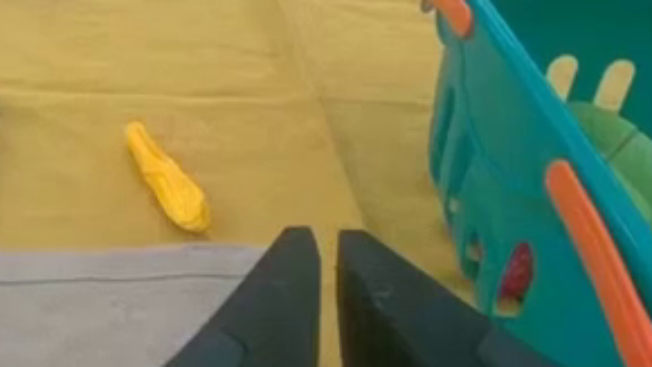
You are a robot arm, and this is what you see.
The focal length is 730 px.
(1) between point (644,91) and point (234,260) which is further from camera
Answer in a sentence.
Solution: I think point (644,91).
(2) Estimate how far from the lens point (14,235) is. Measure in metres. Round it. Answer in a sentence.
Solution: The depth is 0.26 m.
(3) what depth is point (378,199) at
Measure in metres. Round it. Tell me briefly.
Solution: Around 0.31 m.
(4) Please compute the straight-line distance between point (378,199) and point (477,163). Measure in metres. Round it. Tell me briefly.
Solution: Somewhere around 0.07 m.
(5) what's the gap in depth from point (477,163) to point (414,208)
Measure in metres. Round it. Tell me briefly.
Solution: 0.06 m.
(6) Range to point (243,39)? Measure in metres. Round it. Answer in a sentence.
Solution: It's about 0.38 m away.
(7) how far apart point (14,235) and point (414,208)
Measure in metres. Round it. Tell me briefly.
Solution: Best guess: 0.16 m.
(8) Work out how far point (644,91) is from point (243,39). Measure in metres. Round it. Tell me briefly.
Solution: Estimated: 0.19 m.
